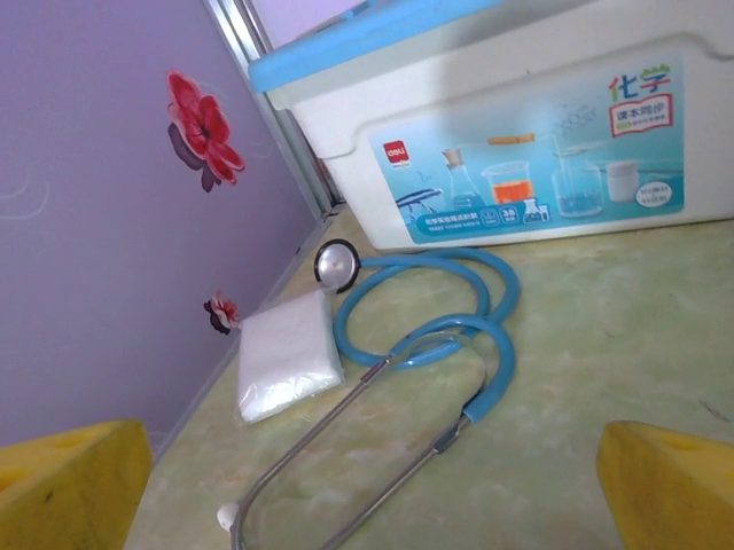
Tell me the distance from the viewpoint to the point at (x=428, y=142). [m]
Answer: around 0.298 meters
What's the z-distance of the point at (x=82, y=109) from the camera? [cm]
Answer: around 35.4 centimeters
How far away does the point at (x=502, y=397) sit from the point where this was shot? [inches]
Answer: around 9.3 inches
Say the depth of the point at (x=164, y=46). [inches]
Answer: around 16.8 inches
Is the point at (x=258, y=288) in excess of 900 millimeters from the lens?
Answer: nope
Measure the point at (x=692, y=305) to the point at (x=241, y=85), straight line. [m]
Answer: around 0.481 meters
